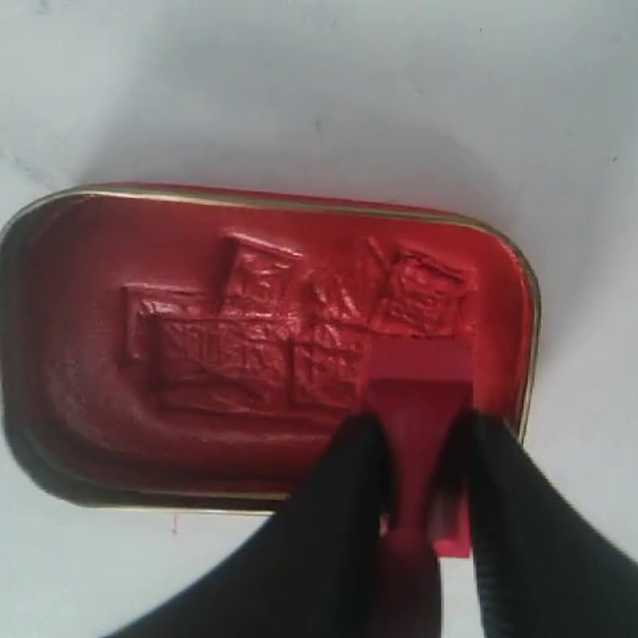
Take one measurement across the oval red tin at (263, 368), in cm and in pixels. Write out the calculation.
Physical span ≈ 8.9 cm
Opposite edges: (258, 512), (271, 195)
Apparent span = sqrt((271 - 258)^2 + (512 - 195)^2) = 317 px
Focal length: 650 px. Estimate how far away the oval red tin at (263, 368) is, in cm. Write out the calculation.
Distance from the camera = focal length * physical span / apparent span = 650 * 8.9 / 317 = 18.2 cm
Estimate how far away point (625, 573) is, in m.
0.07
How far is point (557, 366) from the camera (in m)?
0.19
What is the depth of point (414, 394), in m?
0.11
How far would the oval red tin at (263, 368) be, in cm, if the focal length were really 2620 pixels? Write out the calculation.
Distance from the camera = focal length * physical span / apparent span = 2620 * 8.9 / 317 = 73.6 cm
